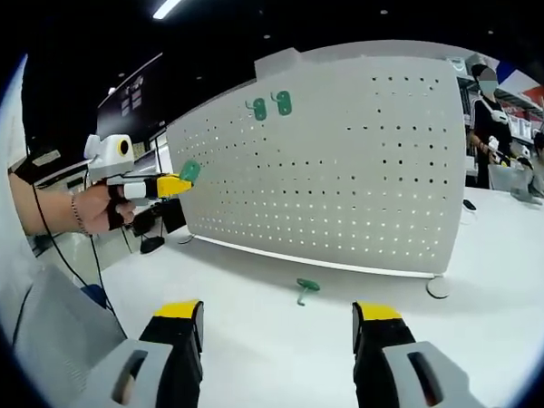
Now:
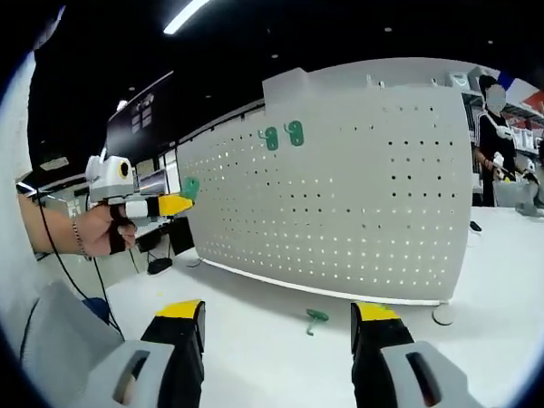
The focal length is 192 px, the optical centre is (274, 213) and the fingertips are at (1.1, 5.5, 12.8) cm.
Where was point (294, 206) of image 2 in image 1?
[282, 175]
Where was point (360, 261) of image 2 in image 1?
[351, 230]
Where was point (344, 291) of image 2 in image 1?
[336, 261]
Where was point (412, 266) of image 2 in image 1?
[405, 235]
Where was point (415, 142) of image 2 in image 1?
[406, 111]
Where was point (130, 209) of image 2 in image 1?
[128, 191]
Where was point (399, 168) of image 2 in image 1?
[389, 135]
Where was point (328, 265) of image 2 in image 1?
[319, 234]
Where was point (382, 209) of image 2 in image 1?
[372, 177]
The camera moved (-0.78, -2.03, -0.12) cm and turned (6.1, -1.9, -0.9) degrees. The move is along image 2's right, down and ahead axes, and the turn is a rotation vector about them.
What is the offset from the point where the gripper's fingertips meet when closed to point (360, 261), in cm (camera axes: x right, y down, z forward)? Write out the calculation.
Match in image 1: (351, 230)
Lens distortion: small
Corrected for the turn = (351, 230) rotated by (-6.1, 1.9, 0.9) degrees = (359, 253)
Disparity in y = 253 - 261 = -8 px, too small to triangulate
Depth by eye ≈ 31.1 cm
Right of the camera ≈ 15.3 cm
Down from the camera ≈ 8.5 cm
From the fingertips = (right, down, depth) - fingertips = (15.3, 8.5, 31.1) - (1.1, 5.5, 12.8) = (14.2, 3.0, 18.3) cm
Would the fingertips close on that exact spot? no
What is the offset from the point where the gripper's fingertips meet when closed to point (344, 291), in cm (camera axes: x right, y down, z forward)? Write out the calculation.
Match in image 1: (336, 261)
Lens distortion: too large to triangulate
Depth by eye ≈ 34.2 cm
Right of the camera ≈ 14.0 cm
Down from the camera ≈ 15.4 cm
From the fingertips = (right, down, depth) - fingertips = (14.0, 15.4, 34.2) - (1.1, 5.5, 12.8) = (12.9, 9.9, 21.4) cm
Would the fingertips close on that exact spot? no
